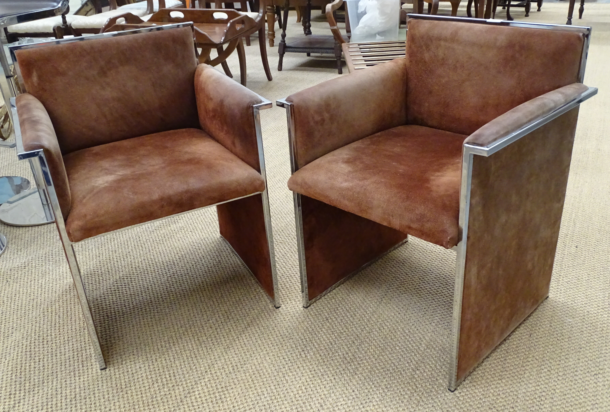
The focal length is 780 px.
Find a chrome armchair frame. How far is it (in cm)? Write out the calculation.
Location: (465, 188)
Edge pixels: (307, 306), (560, 26)
Size in pixels = √((560 - 307)² + (306 - 26)²) = 377 px
Physical size ≈ 90.3 cm
Distance from the camera = focal length · physical size / size in pixels = 780 · 90.3 / 377 = 186.8 cm
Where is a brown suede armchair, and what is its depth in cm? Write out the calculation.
Location: (445, 167)
Edge pixels: (308, 304), (537, 27)
Size in pixels = √((537 - 308)² + (304 - 27)²) = 359 px
Physical size ≈ 96.6 cm
Distance from the camera = focal length · physical size / size in pixels = 780 · 96.6 / 359 = 209.9 cm
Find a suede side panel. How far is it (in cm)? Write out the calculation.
Location: (512, 235)
Edge pixels: (461, 378), (562, 114)
Size in pixels = √((562 - 461)² + (378 - 114)²) = 283 px
Physical size ≈ 71.6 cm
Distance from the camera = focal length · physical size / size in pixels = 780 · 71.6 / 283 = 197.3 cm
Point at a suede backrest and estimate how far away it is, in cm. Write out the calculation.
Location: (115, 86)
Edge pixels: (28, 91), (193, 80)
Size in pixels = √((193 - 28)² + (91 - 80)²) = 165 px
Physical size ≈ 50.4 cm
Distance from the camera = focal length · physical size / size in pixels = 780 · 50.4 / 165 = 238.3 cm
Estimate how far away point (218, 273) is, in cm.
254.8
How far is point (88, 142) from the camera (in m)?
2.387
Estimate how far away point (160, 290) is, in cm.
247.7
